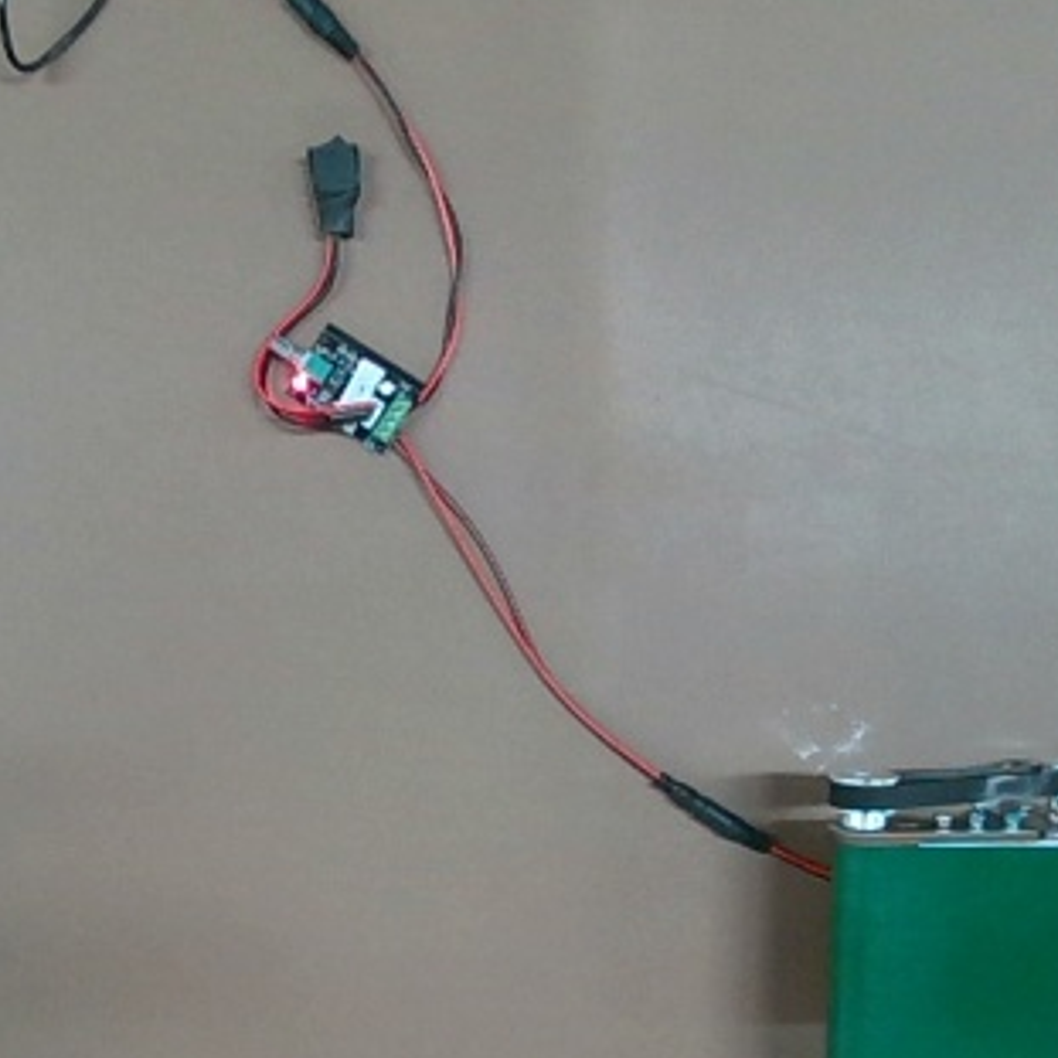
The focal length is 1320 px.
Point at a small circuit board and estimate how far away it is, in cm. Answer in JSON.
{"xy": [345, 375], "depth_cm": 55.7}
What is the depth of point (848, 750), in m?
0.595
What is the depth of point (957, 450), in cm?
58.0
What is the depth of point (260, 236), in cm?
55.8
